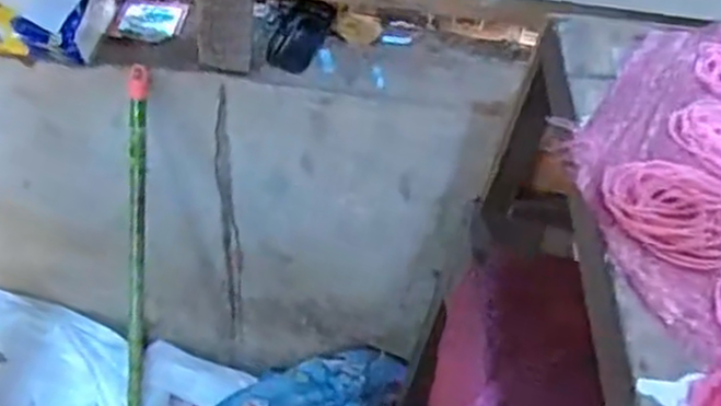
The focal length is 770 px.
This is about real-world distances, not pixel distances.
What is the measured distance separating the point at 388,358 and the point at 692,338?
87.0cm

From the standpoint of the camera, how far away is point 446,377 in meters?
0.751

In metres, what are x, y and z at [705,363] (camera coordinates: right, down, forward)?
(0.186, 0.087, 0.459)

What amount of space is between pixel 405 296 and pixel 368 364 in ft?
0.620

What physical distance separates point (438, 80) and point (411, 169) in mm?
120

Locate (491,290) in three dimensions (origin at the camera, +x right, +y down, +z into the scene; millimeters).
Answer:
(116, 79, 735)

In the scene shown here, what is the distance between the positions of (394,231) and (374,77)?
262mm

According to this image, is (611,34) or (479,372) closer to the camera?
(611,34)

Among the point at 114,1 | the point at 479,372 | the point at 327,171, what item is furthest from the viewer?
the point at 327,171

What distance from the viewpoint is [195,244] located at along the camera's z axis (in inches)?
44.90

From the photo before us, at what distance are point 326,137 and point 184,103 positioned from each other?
0.575ft

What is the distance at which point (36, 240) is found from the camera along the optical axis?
44.73 inches

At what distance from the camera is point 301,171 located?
98.6 centimetres

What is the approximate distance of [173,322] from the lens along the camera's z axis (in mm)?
1322

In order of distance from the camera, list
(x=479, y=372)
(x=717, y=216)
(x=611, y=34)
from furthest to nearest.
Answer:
1. (x=479, y=372)
2. (x=611, y=34)
3. (x=717, y=216)

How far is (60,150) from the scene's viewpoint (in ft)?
3.226

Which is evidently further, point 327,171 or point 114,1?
point 327,171

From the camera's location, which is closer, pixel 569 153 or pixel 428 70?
pixel 569 153

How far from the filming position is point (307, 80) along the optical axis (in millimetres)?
875

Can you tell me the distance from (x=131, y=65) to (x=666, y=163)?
57.2cm

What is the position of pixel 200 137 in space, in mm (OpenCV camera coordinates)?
(-200, -82, 936)

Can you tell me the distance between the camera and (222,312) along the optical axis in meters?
1.268

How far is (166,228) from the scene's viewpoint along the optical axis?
1.137m
